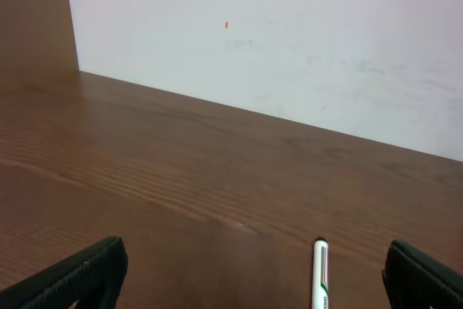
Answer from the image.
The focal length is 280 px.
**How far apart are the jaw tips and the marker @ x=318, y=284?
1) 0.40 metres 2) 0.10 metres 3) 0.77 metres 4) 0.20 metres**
4

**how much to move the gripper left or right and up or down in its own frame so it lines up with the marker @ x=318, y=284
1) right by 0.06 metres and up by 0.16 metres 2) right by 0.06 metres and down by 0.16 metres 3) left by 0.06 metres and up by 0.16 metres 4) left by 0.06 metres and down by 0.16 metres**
2

